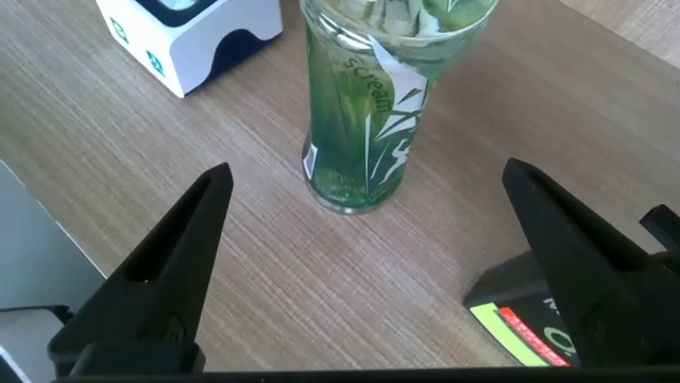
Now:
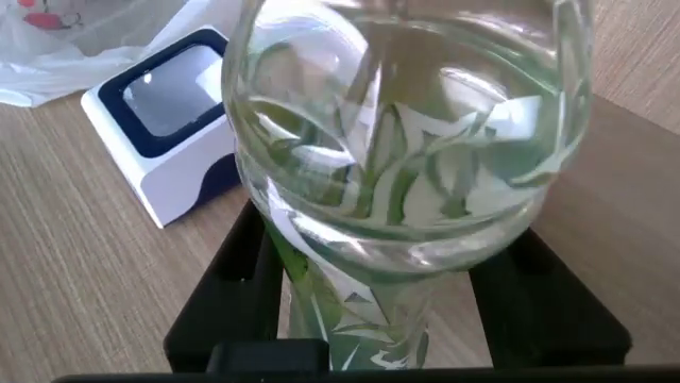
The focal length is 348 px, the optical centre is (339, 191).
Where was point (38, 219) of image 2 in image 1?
[64, 96]
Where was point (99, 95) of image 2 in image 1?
out of view
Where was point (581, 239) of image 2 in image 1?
[515, 96]
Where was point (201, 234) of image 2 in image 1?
[216, 103]
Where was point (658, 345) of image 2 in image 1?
[559, 161]
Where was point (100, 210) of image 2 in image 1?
[120, 87]
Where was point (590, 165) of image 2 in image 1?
[525, 41]
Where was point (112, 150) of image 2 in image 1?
[129, 27]
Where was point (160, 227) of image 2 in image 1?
[181, 96]
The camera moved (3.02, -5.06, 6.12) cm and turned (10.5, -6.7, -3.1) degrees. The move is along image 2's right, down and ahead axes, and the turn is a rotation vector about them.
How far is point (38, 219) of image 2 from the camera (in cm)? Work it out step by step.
Match in image 1: (64, 96)
Lens distortion: small
Corrected for the turn = (64, 96) rotated by (-10.5, 6.7, 3.1) degrees = (136, 155)
Parallax in x = 136 − 38 = 98 px
Pixels from centre = 136 − 339 = -203 px
Depth = (focal length × move right − pixels from centre × move ahead) ÷ parallax = (348 × 3.02 − (-203) × 6.12) ÷ 98 = (1050.96 − (-1242.36)) ÷ 98 = 2293.32 ÷ 98 = 23.4 cm
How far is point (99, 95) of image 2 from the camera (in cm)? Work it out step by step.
Match in image 1: out of view, so can't triangulate
Estimated depth ≈ 22.3 cm
